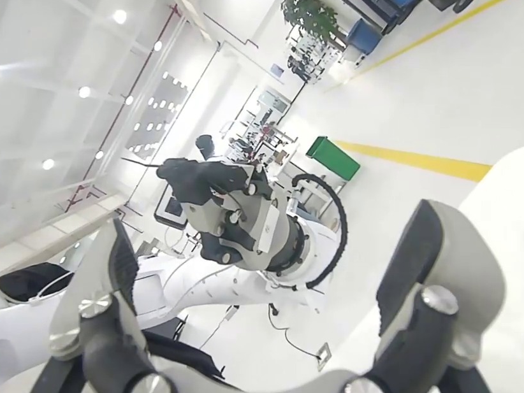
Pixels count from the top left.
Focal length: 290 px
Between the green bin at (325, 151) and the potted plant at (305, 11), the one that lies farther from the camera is the potted plant.
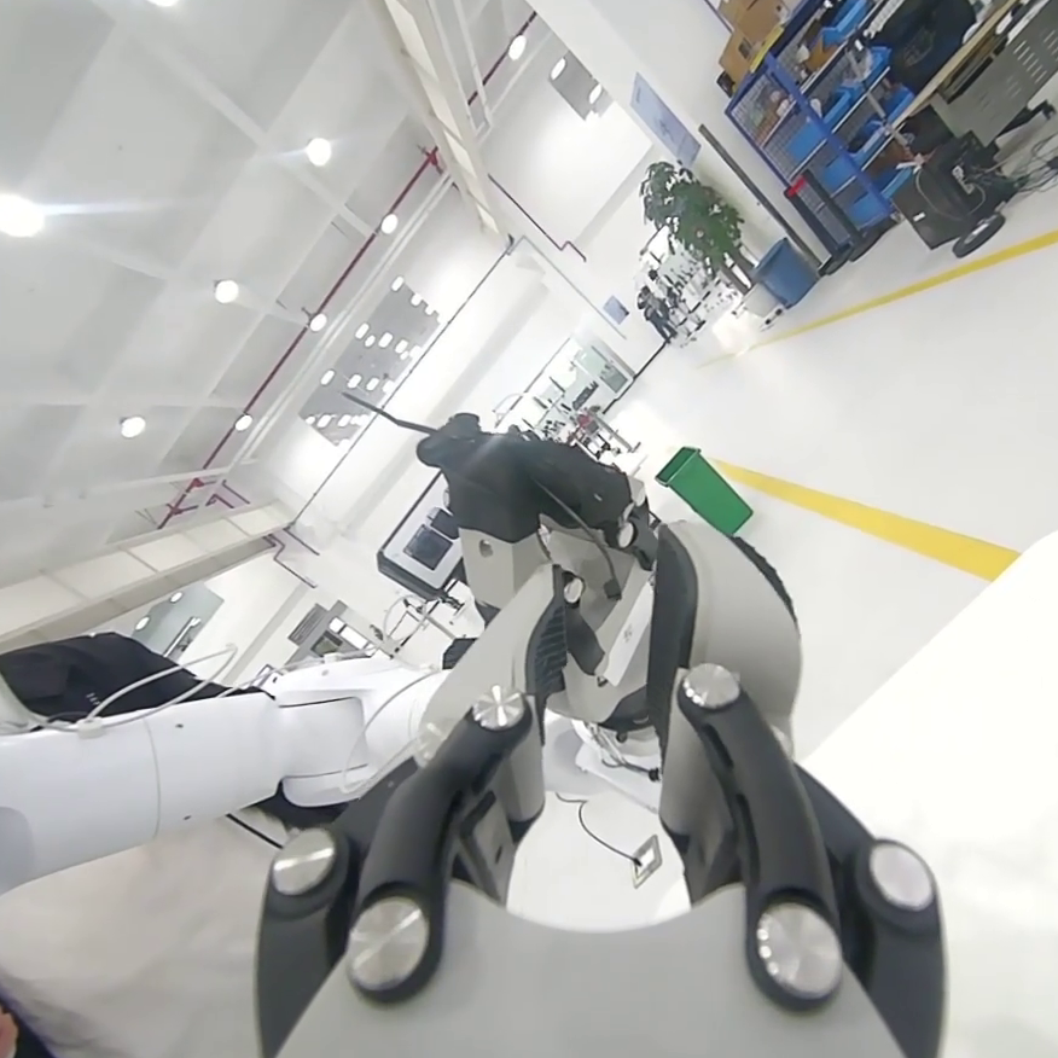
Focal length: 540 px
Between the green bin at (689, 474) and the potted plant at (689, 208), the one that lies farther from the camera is the potted plant.
